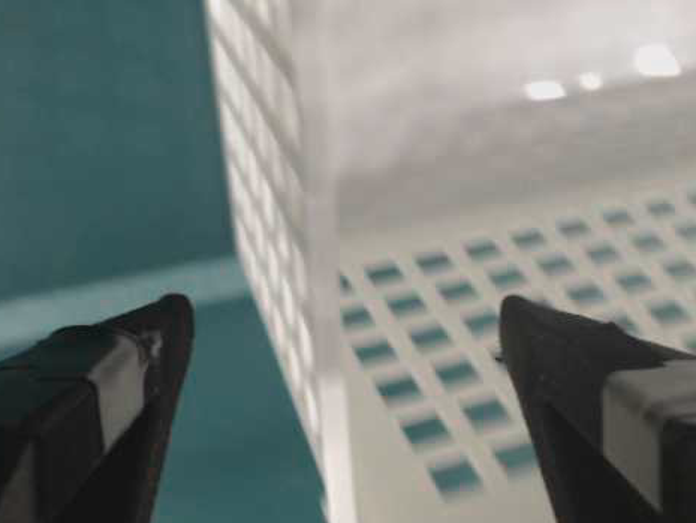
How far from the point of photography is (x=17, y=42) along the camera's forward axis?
233 millimetres

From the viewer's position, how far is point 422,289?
0.267m

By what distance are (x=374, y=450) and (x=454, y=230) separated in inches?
3.62

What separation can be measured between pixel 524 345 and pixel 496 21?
0.143 meters

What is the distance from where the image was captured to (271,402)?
0.303 m

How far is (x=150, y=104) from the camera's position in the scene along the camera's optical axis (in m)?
0.250

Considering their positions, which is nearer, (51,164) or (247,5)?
(247,5)

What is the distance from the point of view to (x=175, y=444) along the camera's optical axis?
0.297 meters

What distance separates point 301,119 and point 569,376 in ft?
0.181

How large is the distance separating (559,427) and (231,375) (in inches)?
6.51

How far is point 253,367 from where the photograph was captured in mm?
296

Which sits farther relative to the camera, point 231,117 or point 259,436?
point 259,436

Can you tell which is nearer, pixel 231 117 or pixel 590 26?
pixel 231 117

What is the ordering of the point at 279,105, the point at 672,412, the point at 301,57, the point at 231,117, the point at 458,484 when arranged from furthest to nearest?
the point at 231,117 → the point at 458,484 → the point at 279,105 → the point at 301,57 → the point at 672,412

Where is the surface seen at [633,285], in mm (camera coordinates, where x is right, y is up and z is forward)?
(81, -7, 268)

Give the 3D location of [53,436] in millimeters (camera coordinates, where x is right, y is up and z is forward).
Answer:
(-30, -18, 98)

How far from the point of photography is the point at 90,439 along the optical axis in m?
0.110

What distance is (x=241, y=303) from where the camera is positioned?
0.932 feet

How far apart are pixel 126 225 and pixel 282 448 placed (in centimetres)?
9.6

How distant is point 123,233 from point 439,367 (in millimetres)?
94

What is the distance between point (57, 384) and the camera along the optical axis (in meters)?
0.108

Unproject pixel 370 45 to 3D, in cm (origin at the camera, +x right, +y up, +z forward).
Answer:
(0.6, 5.9, 26.0)

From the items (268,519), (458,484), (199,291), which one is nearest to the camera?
(458,484)
